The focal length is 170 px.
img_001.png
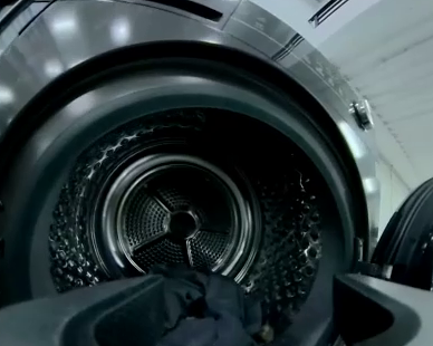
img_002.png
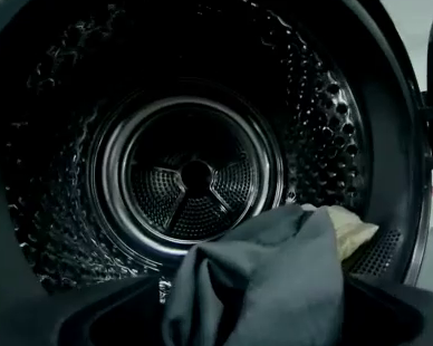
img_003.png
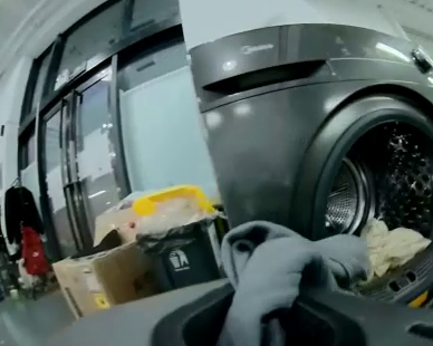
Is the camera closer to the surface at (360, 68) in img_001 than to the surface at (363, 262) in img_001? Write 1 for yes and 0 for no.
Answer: 0
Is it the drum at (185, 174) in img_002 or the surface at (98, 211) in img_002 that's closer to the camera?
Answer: surface at (98, 211) in img_002
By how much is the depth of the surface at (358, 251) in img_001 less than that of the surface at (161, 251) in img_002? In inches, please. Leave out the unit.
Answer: 10.5
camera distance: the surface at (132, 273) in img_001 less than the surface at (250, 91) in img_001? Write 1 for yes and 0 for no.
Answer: 0
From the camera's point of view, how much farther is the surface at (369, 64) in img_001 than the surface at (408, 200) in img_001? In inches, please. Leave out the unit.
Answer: 47.3
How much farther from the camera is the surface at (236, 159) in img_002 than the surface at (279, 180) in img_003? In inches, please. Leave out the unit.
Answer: 14.2
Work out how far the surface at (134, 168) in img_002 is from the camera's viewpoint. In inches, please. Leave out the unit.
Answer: 18.7
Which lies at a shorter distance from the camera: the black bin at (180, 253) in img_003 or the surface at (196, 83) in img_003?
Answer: surface at (196, 83) in img_003
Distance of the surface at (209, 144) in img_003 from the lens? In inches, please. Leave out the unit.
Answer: 8.7
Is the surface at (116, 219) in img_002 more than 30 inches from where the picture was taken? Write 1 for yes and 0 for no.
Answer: 0
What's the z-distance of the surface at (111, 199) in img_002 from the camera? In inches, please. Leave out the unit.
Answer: 16.8
